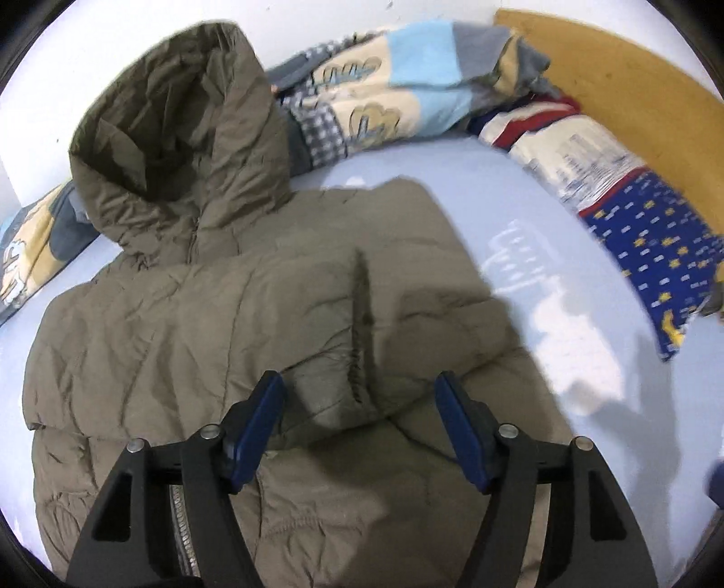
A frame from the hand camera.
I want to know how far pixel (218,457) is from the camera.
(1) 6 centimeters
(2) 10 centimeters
1
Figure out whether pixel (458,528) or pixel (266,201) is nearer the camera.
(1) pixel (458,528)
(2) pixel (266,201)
1
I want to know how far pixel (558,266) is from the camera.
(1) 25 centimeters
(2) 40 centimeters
1
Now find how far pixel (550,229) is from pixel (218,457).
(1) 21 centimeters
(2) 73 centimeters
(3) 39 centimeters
3
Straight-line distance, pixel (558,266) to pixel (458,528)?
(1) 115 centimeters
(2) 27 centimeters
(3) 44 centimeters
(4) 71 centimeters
2
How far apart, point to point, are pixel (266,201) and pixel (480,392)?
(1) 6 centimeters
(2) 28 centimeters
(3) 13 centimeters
2
